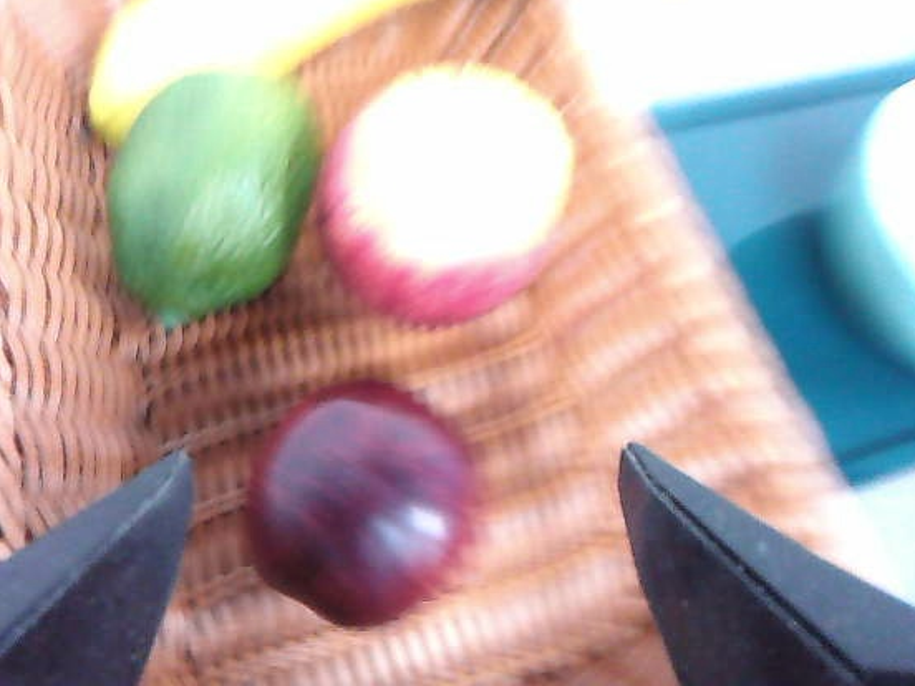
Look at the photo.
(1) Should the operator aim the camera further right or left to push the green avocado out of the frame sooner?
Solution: Right.
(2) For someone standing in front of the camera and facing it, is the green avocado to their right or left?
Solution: Right.
